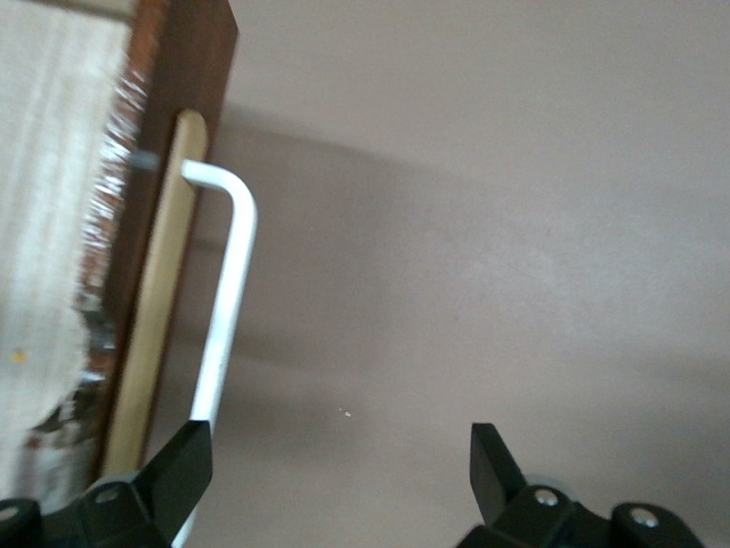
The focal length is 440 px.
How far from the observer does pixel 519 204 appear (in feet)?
1.100

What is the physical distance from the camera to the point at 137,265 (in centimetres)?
15.9

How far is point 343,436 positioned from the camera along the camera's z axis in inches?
12.78

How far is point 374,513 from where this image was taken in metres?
0.323

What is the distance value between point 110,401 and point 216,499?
0.204 meters

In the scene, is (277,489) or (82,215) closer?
(82,215)

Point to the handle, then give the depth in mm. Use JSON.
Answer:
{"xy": [222, 309], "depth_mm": 177}

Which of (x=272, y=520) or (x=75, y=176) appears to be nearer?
(x=75, y=176)

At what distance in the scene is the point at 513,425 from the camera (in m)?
0.328

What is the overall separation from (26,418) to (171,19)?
185 millimetres

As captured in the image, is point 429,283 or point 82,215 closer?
point 82,215

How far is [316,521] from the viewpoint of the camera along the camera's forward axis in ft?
1.056

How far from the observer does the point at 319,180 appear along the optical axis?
1.089ft

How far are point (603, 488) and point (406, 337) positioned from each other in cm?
18.6

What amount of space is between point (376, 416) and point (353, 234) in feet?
0.444

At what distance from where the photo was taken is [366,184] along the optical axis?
333 mm

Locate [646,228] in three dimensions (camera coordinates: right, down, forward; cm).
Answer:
(21.3, -3.8, 33.7)

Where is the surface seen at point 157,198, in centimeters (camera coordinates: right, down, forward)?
(-8.0, -3.1, 16.6)
